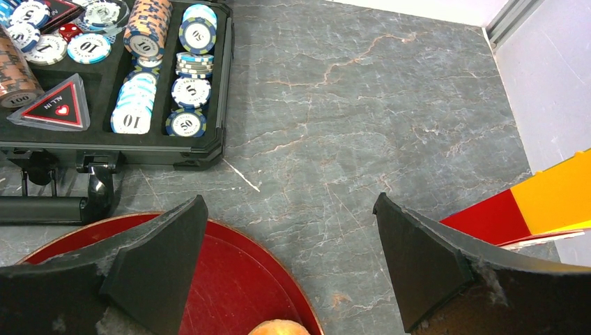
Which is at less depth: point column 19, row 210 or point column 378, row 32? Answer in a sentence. Of point column 19, row 210 and point column 378, row 32, nearest the camera position is point column 19, row 210.
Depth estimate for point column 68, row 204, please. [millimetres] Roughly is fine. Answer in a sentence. The range from the camera to point column 68, row 204 is 268 millimeters.
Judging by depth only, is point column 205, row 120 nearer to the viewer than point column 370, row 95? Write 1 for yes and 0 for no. 1
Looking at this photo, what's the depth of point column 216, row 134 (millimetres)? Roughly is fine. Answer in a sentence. The depth of point column 216, row 134 is 291 millimeters.
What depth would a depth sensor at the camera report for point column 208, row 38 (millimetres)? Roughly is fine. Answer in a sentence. The distance from the camera to point column 208, row 38 is 336 millimeters.
